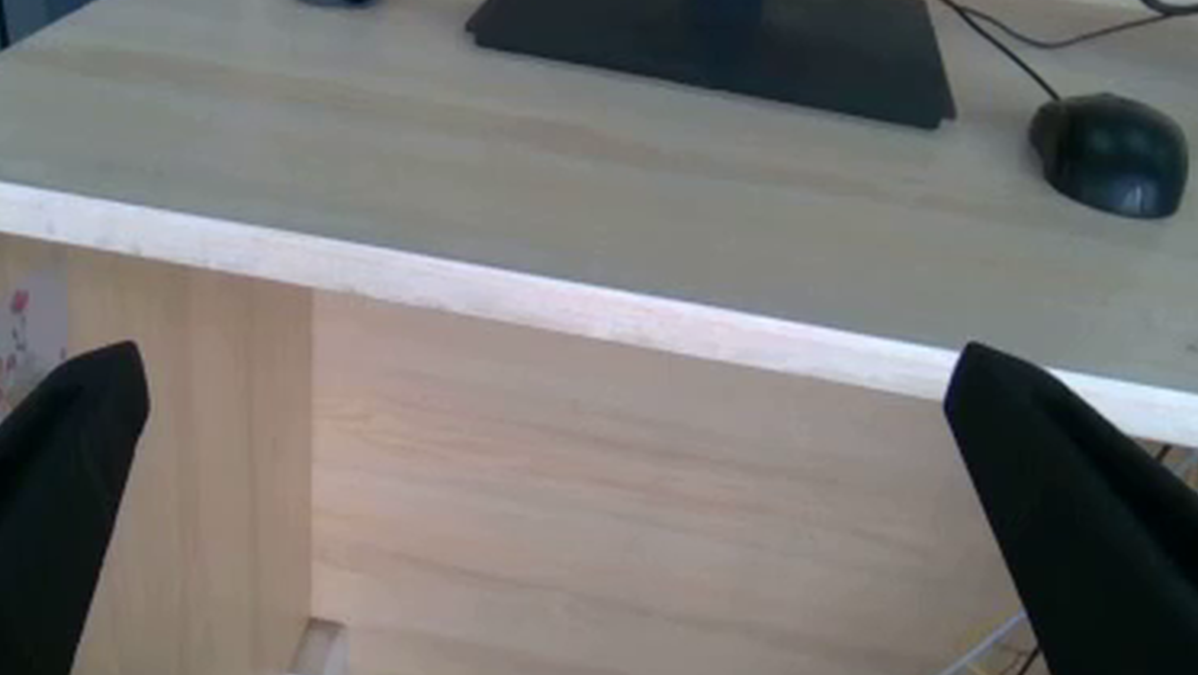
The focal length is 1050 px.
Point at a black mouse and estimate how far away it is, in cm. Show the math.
Position in the image: (1109, 143)
Endpoints: (1029, 133), (1188, 173)
Size in pixels = sqrt((1188 - 1029)**2 + (173 - 133)**2) = 164 px
Real size ~ 6.6 cm
Depth = focal length * real size / size in pixels = 1050 * 6.6 / 164 = 42.3 cm
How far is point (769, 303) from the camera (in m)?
0.328
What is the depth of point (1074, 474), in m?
0.105
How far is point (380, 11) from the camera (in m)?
0.538
